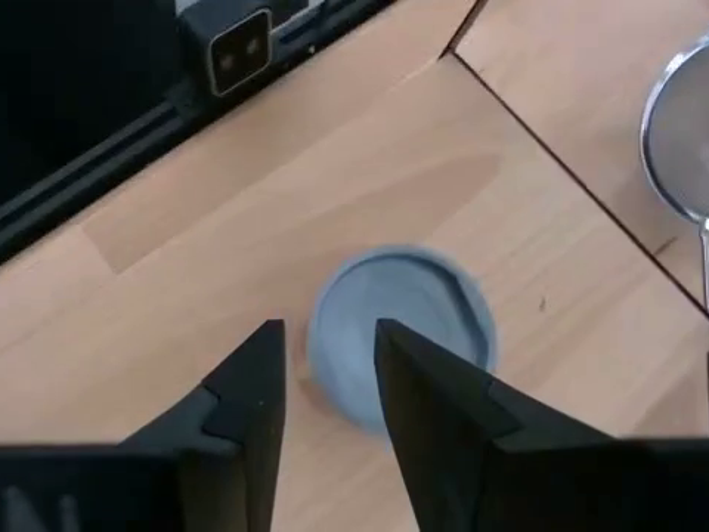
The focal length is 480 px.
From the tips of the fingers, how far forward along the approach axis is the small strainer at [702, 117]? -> approx. 19.0 cm
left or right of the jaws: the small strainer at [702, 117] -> right
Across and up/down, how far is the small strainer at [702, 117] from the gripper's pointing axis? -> 22.6 cm right, 4.0 cm up
